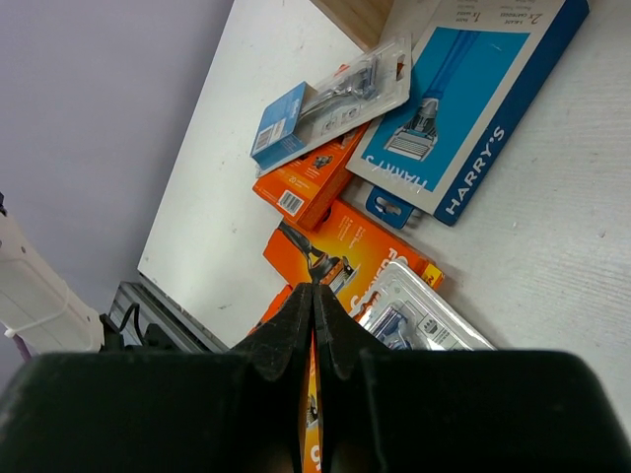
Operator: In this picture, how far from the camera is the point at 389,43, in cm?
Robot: 37.4 cm
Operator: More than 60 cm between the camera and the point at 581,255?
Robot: no
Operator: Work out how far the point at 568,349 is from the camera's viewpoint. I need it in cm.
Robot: 24.0 cm
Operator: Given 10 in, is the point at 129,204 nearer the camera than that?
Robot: no
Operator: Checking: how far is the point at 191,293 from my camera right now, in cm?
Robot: 58.2 cm
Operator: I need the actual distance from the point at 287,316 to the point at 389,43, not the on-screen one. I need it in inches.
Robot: 13.8 in
